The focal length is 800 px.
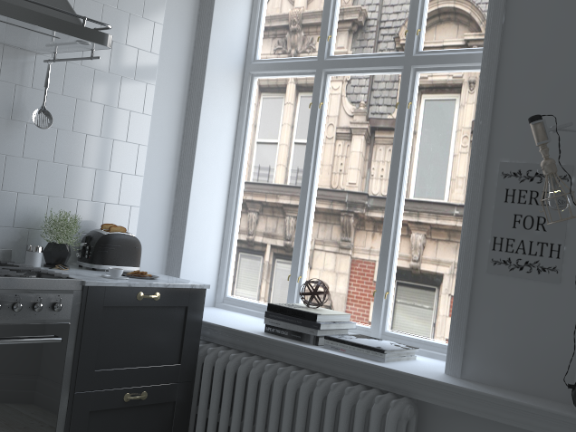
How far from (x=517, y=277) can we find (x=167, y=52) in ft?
7.55

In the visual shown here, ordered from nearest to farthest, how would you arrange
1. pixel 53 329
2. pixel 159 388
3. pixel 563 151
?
pixel 563 151
pixel 53 329
pixel 159 388

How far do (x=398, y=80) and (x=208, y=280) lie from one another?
160 cm

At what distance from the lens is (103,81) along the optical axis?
4.12m

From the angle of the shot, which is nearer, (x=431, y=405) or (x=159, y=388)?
(x=431, y=405)

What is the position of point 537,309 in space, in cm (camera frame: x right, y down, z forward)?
(97, 36, 312)

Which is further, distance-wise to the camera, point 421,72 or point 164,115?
point 164,115

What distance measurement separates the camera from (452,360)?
334 cm

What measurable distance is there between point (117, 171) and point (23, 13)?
4.05 ft

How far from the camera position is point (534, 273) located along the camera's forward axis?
10.3 feet

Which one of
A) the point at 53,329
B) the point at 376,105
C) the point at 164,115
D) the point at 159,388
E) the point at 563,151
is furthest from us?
the point at 164,115

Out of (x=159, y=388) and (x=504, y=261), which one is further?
(x=159, y=388)

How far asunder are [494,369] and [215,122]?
2.19 m

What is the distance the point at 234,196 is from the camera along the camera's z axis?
4.72 m

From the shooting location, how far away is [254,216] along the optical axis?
183 inches

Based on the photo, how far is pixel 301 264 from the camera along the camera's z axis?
171 inches

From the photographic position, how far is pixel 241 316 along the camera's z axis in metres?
4.44

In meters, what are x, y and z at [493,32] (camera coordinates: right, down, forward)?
(0.86, -0.77, 3.34)

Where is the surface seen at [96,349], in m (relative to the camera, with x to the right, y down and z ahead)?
(-0.83, 0.57, 3.49)

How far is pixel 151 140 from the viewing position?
4392mm

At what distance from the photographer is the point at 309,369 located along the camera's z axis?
3694 millimetres

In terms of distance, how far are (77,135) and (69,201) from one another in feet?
1.09

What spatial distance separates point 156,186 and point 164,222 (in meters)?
0.21
